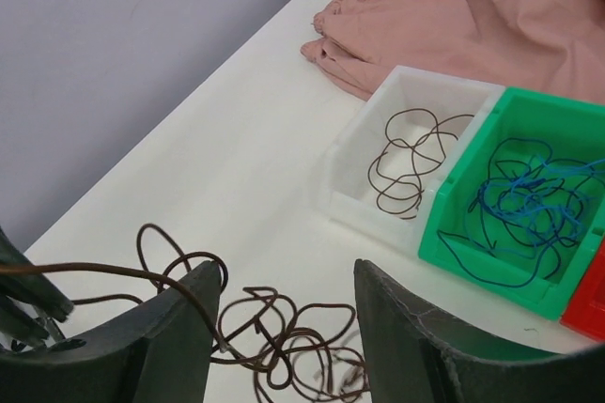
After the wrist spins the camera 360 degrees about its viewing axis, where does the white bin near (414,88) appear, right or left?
right
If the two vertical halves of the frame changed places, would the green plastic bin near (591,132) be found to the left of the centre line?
yes
